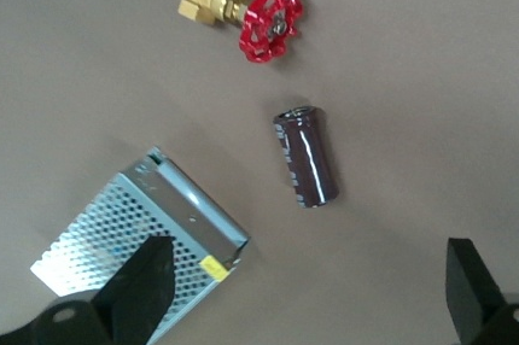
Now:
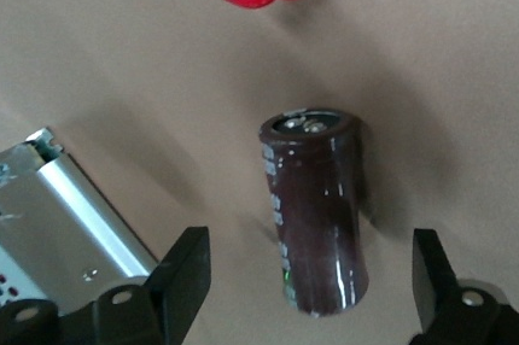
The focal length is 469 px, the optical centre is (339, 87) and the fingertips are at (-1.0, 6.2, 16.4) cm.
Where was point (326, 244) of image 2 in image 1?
[312, 167]
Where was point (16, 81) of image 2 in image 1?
[138, 124]
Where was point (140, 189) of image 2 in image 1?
[211, 170]
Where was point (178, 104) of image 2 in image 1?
[227, 119]
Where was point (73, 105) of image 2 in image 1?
[169, 131]
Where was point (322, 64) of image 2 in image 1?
[298, 85]
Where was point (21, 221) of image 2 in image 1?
[158, 191]
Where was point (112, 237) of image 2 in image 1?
[199, 199]
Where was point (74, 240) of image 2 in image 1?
[181, 201]
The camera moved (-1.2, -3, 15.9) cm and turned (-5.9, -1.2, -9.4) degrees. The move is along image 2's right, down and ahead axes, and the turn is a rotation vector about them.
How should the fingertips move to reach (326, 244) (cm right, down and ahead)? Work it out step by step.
Match in image 1: (312, 167)
Lens distortion: small
Without the rotation = (312, 167) rotated by (5.9, 1.2, 9.4) degrees = (313, 114)
Shift in y = 114 - 244 = -130 px
Pixels from centre = 114 - 87 = 27 px
Depth = (focal length * move down - pixels from centre * move ahead) / shift = (469 * (-3) - 27 * 15.9) / (-130) = (-1407 - 429.3) / (-130) = -1836.3 / (-130) = 14.1 cm
Right of the camera = (x - centre x) * depth / focal length = (326 - 339) * 14.1 / 469 = -0.4 cm
Down from the camera = (y - centre y) * depth / focal length = (244 - 87) * 14.1 / 469 = 4.7 cm
From the fingertips = (right, down, depth) - fingertips = (-0.4, 4.7, 14.1) - (-1.0, 6.2, 16.4) = (0.6, -1.5, -2.3) cm
Is that point where the fingertips would close? maybe
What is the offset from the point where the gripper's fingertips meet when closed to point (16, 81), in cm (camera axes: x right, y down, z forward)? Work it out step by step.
Match in image 1: (138, 124)
Lens distortion: small
Without the rotation = (138, 124) rotated by (5.9, 1.2, 9.4) degrees = (150, 43)
Shift in x = 150 - 16 = 134 px
Pixels from centre = 150 - 339 = -189 px
Depth = (focal length * move right - pixels from centre * move ahead) / shift = (469 * (-1.2) - (-189) * 15.9) / 134 = (-562.8 - (-3005.1)) / 134 = 2442.3 / 134 = 18.2 cm
Right of the camera: about -12.7 cm
Down from the camera: about -0.2 cm
From the fingertips = (right, down, depth) - fingertips = (-12.7, -0.2, 18.2) - (-1.0, 6.2, 16.4) = (-11.7, -6.4, 1.8) cm
Is that point where the fingertips would close? no
